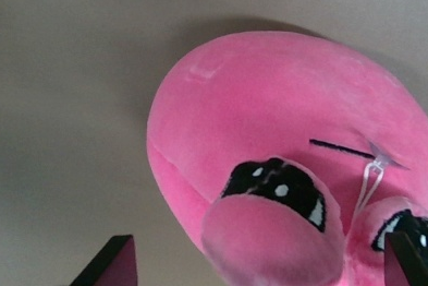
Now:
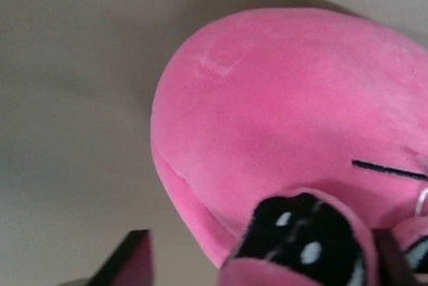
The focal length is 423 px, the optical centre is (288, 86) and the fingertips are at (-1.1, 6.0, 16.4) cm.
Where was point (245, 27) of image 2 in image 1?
[227, 43]
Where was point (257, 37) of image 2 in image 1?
[237, 49]
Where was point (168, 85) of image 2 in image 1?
[162, 91]
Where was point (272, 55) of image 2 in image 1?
[248, 60]
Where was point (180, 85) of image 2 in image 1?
[172, 89]
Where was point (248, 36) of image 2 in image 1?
[230, 49]
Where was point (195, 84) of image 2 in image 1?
[185, 86]
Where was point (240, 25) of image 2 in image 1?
[223, 42]
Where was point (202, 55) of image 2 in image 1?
[191, 65]
